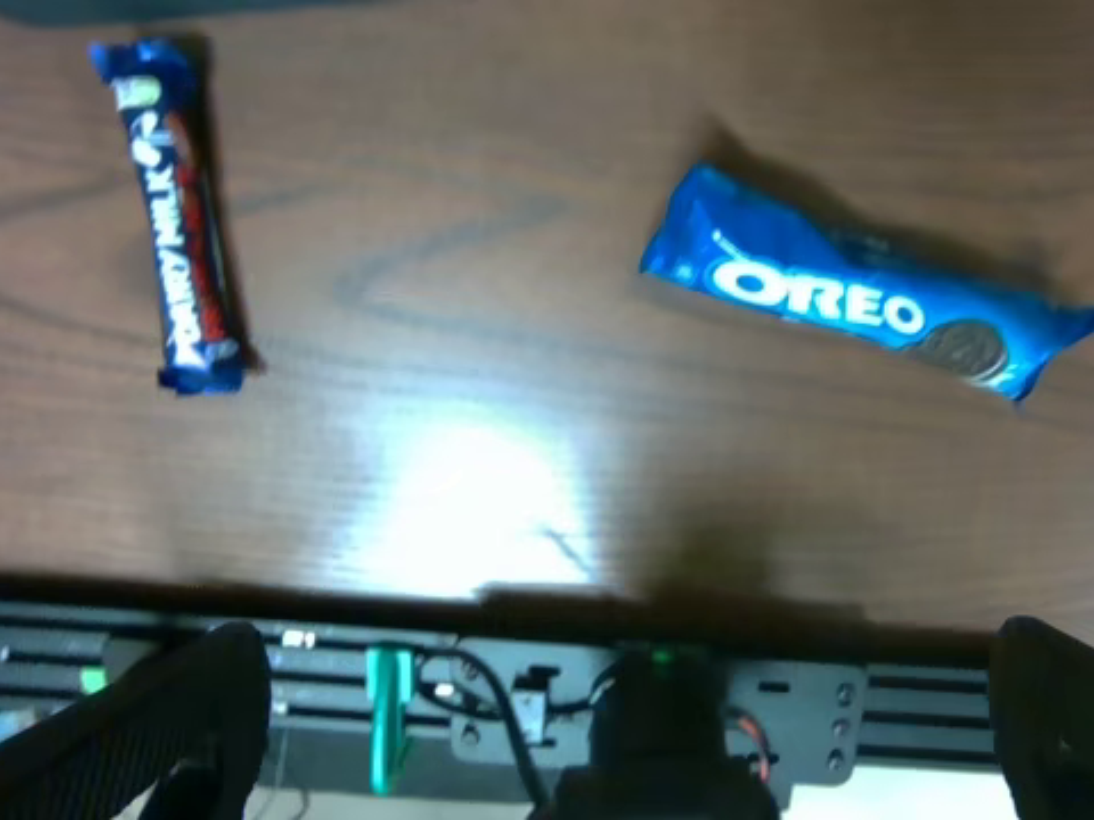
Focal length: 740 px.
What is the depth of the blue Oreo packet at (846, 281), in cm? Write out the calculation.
Physical span: about 16.7 cm
Edge pixels: (665, 215), (1052, 356)
Span in the image = sqrt((1052 - 665)^2 + (356 - 215)^2) = 412 px
Distance from the camera = focal length * physical span / span in the image = 740 * 16.7 / 412 = 30.0 cm
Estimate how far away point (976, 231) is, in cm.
32.9
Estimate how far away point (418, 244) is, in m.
0.334
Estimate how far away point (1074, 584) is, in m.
0.369
